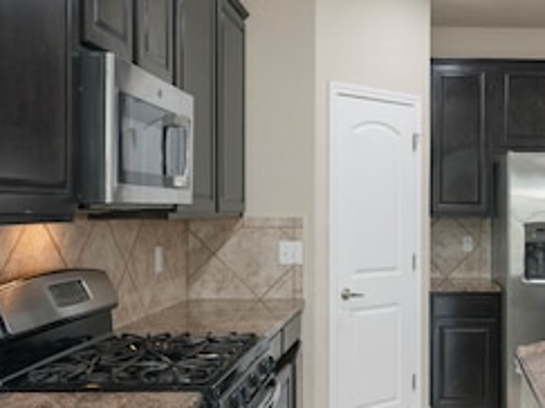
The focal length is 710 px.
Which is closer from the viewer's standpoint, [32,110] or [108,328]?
[32,110]

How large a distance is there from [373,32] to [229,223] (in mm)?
1352

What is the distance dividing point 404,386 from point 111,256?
198cm

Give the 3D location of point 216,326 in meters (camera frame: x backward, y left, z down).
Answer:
(-3.02, 0.21, 0.51)

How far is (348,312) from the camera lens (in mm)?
3864

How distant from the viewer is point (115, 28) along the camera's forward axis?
2.20m

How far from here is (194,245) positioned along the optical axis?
12.9 ft

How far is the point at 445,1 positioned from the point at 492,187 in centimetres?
124

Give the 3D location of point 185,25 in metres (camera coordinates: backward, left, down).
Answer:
(-2.87, 0.31, -0.68)

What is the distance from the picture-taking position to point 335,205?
3.84m

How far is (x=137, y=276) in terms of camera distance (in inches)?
130

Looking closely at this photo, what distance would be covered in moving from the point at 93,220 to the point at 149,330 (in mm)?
484

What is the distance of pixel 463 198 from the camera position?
4.58 m

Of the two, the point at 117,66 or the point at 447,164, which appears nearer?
the point at 117,66

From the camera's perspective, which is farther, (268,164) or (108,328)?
(268,164)

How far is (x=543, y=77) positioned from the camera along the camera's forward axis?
14.9 feet

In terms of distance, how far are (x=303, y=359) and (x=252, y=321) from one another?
2.60ft

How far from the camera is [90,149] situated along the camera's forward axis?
6.40ft

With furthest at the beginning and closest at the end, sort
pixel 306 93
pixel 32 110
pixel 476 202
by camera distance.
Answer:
pixel 476 202, pixel 306 93, pixel 32 110

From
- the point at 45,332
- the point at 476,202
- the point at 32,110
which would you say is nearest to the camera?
the point at 32,110

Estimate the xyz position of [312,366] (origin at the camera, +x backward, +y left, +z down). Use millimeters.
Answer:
(-3761, -226, 863)

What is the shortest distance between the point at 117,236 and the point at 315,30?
5.02 feet

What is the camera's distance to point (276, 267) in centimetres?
383
